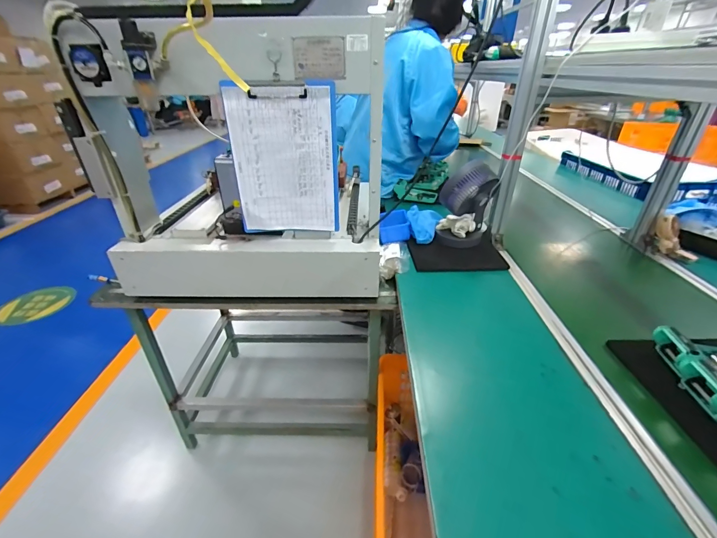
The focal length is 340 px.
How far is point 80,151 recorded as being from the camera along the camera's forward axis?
70.2 cm

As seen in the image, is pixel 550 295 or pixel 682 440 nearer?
pixel 682 440

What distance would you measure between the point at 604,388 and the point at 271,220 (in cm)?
71.9

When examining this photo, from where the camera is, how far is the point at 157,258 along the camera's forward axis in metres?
0.84

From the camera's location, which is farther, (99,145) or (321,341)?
(321,341)

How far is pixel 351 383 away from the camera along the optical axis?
150.5 centimetres

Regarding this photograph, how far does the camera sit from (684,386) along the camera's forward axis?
1.829ft

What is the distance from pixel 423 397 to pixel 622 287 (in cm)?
89.3

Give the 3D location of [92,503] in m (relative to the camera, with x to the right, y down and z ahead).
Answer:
(-0.850, 0.751, 1.073)

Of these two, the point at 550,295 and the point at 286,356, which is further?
the point at 286,356

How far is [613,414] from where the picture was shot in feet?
1.69

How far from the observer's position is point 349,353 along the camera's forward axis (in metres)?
1.56

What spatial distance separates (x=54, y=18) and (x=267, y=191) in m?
0.50

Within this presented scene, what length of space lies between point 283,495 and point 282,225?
0.97 meters

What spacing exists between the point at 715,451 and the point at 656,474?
11.7 centimetres

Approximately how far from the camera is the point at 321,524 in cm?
110.9

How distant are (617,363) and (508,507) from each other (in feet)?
1.24

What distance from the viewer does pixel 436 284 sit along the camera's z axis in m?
0.83

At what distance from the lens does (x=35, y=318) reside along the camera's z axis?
1935mm

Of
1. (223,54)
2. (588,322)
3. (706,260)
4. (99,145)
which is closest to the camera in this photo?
(223,54)

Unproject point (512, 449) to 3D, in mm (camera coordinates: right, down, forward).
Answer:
(221, 260, 482)

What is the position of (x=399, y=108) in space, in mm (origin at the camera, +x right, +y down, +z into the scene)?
(149, -587, 1225)

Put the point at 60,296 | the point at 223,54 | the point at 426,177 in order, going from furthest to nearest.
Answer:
the point at 60,296, the point at 426,177, the point at 223,54
